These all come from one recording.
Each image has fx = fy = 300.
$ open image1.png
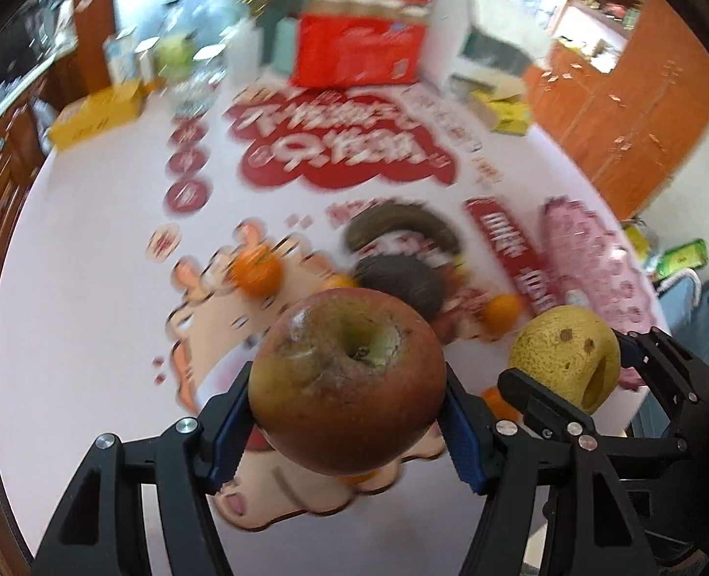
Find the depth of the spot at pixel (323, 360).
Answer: 3.1 inches
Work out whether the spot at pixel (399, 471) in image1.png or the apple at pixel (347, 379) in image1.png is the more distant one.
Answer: The spot at pixel (399, 471) in image1.png
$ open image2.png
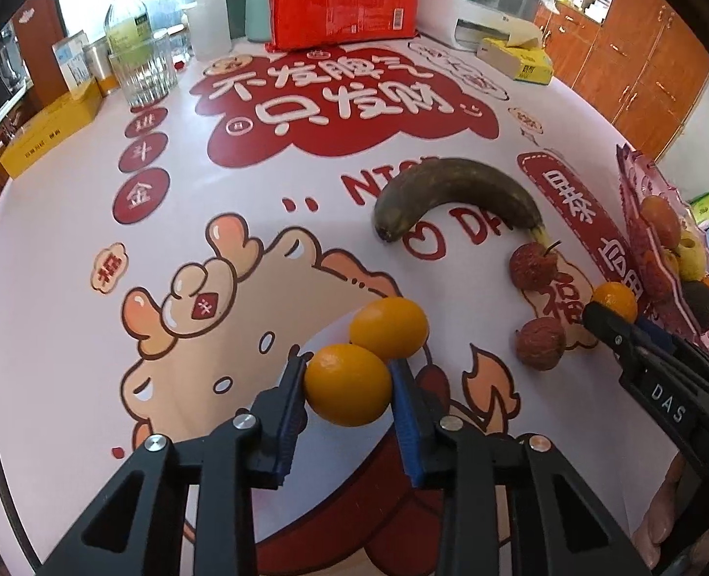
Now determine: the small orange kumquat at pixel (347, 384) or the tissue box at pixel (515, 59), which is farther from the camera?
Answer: The tissue box
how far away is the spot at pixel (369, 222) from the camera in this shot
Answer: 7.4 inches
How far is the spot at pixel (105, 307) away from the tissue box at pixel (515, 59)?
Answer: 24.8 inches
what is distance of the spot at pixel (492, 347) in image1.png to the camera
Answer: 10.8 inches
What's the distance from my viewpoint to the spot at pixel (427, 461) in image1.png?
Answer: 8.4 inches
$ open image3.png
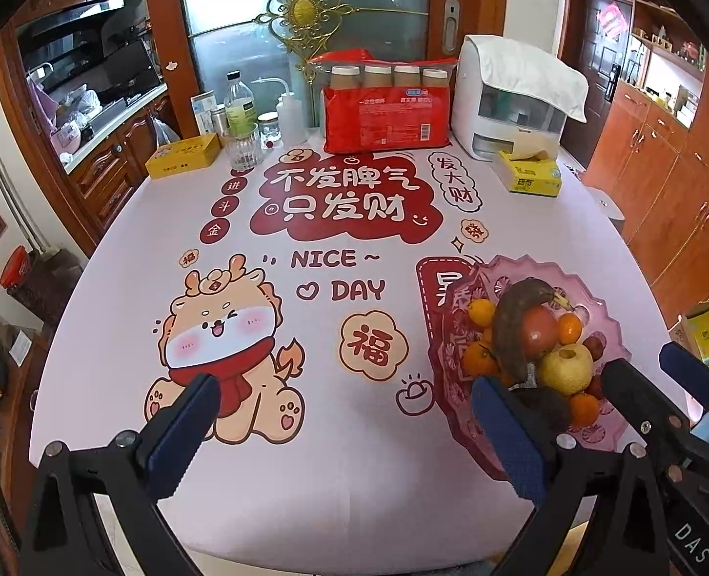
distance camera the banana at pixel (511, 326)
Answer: 10.4 inches
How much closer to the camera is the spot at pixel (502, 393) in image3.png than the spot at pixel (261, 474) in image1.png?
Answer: 3.7 inches
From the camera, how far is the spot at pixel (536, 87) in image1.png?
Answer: 58.7 inches
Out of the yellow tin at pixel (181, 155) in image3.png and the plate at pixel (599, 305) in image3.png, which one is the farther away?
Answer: The yellow tin
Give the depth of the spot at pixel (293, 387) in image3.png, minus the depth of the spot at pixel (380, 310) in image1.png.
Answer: 8.7 inches
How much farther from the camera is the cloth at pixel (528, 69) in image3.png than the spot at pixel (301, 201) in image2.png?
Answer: 8.5 inches
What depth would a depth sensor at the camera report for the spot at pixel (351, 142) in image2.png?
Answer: 8.8 inches
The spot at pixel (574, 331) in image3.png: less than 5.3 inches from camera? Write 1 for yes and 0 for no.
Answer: 0
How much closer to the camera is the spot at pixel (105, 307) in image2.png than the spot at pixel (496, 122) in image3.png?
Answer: 14.4 inches
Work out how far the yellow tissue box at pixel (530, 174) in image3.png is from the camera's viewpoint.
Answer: 19.7 inches
